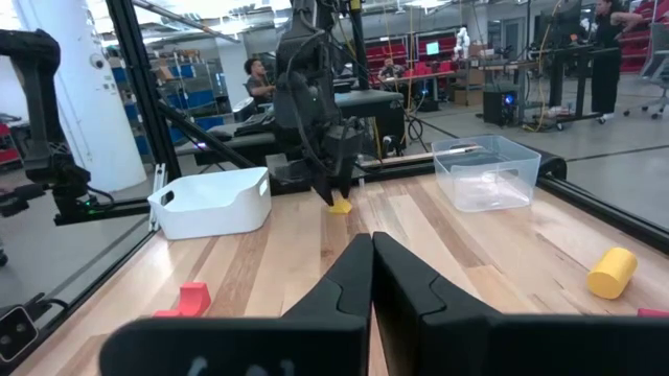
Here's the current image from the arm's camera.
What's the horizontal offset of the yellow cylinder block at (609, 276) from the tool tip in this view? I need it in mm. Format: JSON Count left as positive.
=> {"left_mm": -254}
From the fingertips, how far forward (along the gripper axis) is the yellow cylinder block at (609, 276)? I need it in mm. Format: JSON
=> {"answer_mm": 182}
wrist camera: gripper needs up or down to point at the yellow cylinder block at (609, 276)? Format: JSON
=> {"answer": "down"}
